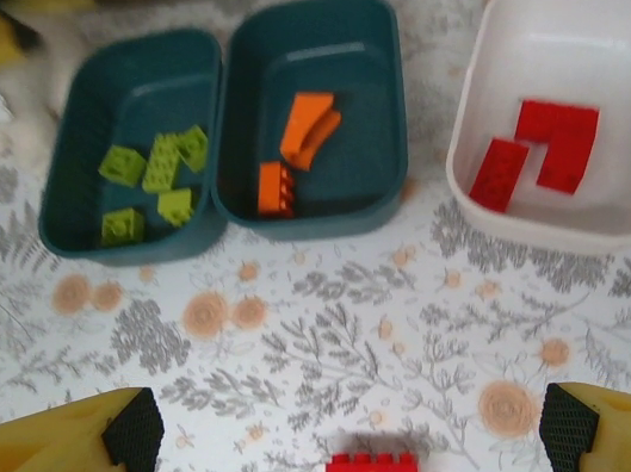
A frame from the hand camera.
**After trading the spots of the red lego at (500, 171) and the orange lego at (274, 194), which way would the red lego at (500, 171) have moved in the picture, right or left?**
left

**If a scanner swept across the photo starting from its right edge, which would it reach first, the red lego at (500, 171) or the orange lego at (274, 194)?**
the red lego

